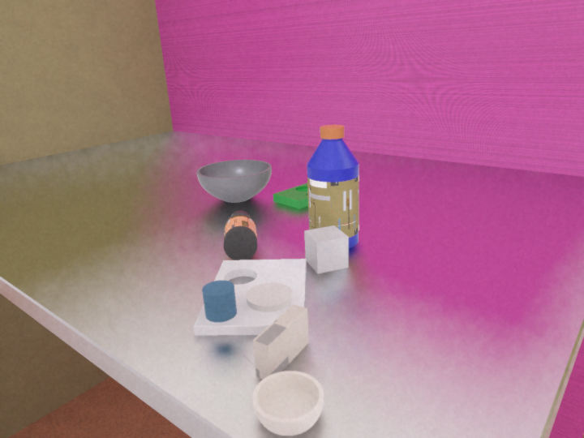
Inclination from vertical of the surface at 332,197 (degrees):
0 degrees
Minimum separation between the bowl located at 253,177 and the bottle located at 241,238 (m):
0.11 m
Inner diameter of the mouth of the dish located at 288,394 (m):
0.04 m
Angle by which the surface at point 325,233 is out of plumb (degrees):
90 degrees
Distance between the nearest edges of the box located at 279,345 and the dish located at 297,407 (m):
0.01 m
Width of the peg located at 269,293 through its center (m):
0.05 m
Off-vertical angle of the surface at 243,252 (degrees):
0 degrees
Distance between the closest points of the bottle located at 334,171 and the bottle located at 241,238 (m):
0.07 m
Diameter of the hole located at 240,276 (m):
0.04 m
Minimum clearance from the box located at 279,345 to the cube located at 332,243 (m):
0.13 m
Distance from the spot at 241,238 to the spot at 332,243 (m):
0.12 m
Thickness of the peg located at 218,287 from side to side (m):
0.03 m
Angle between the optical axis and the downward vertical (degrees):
69 degrees
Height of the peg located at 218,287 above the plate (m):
0.03 m
